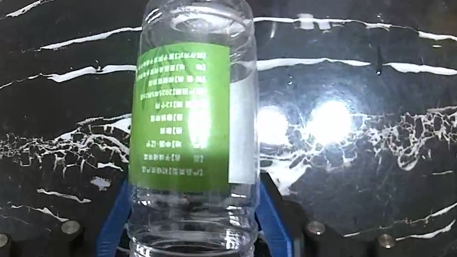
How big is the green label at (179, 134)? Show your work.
True span ≈ 5.5 cm
Edge pixels: (178, 190), (182, 43)
Span in pixels = √((182 − 178)² + (190 − 43)²) = 147 px
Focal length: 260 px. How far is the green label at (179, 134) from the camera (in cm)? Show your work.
Depth = focal length × true span / span in pixels = 260 × 5.5 / 147 = 9.7 cm
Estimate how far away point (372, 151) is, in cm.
12.5
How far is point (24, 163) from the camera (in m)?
0.17
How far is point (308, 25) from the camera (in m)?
0.15
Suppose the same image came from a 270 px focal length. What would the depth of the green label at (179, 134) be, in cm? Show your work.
Depth = focal length × true span / span in pixels = 270 × 5.5 / 147 = 10.1 cm
